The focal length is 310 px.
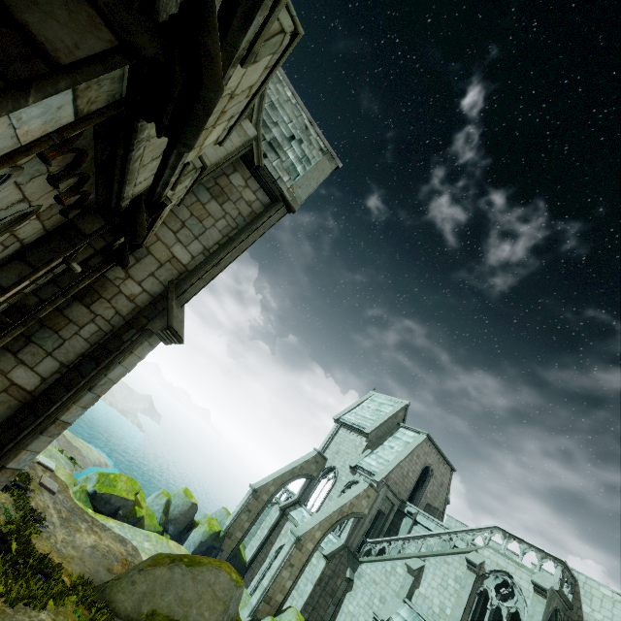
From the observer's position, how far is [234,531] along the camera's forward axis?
25.5 m

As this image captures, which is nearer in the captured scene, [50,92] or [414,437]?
[50,92]

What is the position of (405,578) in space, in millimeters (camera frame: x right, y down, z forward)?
(6079, 17241, 19953)

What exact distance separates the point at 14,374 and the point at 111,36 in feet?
27.2

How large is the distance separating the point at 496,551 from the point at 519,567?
1.26 metres

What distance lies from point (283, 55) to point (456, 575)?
2613 cm

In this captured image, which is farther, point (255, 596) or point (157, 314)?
point (255, 596)

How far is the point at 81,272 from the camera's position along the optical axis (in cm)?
679

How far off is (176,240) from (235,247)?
1702 millimetres

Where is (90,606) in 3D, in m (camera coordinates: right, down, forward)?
(-7.87, 10.61, 11.12)

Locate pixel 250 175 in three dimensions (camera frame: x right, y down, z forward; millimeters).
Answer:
(-1959, -4445, 10195)

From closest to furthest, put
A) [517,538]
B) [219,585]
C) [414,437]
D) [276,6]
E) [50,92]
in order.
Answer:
[50,92], [276,6], [219,585], [517,538], [414,437]

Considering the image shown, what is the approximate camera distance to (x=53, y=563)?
11.5 m

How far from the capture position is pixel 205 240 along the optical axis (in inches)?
367

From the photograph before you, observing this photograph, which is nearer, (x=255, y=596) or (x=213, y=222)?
(x=213, y=222)

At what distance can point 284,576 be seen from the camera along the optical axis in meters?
20.2

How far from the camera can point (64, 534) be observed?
14.5 metres

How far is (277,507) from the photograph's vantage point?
99.8ft

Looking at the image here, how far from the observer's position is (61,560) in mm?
12906

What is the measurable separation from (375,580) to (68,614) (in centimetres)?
1872

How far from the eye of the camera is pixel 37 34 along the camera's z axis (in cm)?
134

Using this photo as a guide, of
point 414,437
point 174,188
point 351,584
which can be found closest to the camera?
point 174,188

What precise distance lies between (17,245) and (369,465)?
2897cm
